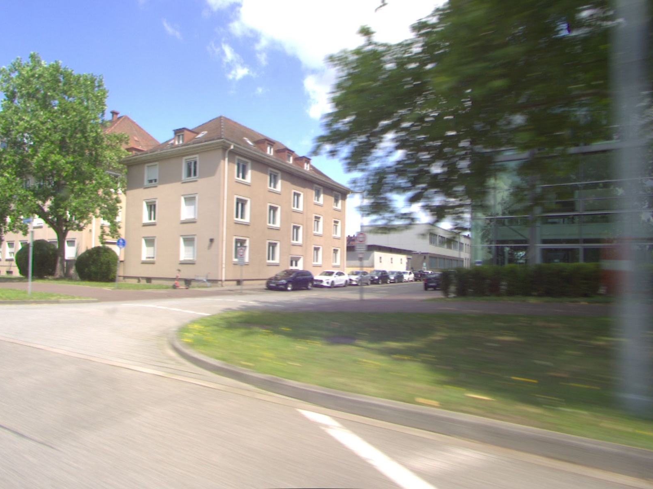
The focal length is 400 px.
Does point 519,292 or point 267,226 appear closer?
point 519,292

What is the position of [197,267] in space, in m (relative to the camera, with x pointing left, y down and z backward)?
(9.61, 1.67, -29.47)

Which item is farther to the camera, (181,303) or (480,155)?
(181,303)

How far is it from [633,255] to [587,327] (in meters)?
5.97

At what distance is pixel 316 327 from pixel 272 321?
161 cm

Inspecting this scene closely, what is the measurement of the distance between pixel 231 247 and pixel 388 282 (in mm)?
22194

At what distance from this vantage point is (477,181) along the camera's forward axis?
7646mm

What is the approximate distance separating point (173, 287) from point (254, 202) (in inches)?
392

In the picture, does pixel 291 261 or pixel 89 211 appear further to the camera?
pixel 291 261

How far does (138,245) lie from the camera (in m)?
33.0

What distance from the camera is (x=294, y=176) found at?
3701cm

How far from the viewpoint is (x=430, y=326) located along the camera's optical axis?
30.3 ft

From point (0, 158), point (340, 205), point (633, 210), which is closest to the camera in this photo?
point (633, 210)

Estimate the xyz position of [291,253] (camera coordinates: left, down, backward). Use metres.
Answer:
(3.21, 0.79, -36.50)

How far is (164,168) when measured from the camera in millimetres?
31958

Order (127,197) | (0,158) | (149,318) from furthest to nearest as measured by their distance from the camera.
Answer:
1. (127,197)
2. (0,158)
3. (149,318)

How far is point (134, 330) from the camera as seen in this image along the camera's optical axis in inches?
365

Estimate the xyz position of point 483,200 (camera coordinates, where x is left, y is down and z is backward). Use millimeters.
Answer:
(-2888, -774, -7502)

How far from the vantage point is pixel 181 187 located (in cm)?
3083

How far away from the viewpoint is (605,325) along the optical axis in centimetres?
886

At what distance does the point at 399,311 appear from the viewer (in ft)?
45.9

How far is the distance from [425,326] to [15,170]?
29617 millimetres

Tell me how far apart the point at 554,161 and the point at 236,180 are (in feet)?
73.0
